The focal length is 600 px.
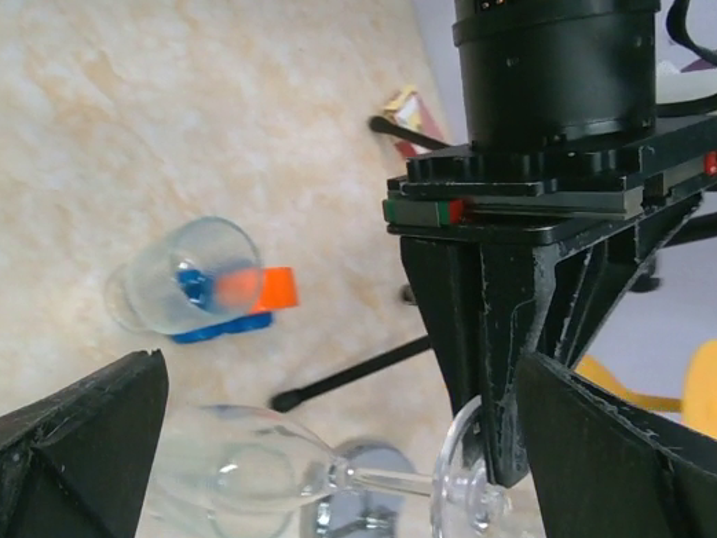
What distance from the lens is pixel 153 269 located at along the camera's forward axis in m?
0.38

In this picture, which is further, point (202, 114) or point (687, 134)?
point (202, 114)

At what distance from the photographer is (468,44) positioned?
178 millimetres

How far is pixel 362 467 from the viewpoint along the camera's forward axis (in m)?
0.55

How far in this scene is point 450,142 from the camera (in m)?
0.79

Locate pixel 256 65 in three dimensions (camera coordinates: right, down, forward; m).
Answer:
(-0.100, -0.200, 0.587)

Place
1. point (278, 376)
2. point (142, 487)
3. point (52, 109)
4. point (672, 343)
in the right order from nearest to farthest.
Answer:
point (142, 487)
point (52, 109)
point (278, 376)
point (672, 343)

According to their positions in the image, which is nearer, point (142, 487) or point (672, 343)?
point (142, 487)

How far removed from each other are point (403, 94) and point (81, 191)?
0.41 meters

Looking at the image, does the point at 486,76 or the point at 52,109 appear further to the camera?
the point at 52,109

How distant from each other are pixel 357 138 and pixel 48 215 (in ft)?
1.14

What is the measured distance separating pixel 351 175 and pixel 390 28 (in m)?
0.23

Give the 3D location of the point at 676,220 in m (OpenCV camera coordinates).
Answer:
(0.107, -0.016, 0.202)

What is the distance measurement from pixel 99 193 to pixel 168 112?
10.1 cm

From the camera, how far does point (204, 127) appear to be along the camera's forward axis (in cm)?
53.0

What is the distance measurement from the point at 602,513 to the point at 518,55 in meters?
0.12

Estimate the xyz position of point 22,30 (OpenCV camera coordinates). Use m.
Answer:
(-0.247, -0.175, 0.435)

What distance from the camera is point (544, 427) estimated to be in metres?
0.13

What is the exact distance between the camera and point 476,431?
182 mm

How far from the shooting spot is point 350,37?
2.286 ft

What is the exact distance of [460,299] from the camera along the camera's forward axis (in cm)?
17.7

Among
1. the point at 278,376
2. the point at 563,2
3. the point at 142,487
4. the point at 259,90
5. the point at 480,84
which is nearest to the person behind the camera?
the point at 142,487

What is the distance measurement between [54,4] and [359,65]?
34.1 centimetres
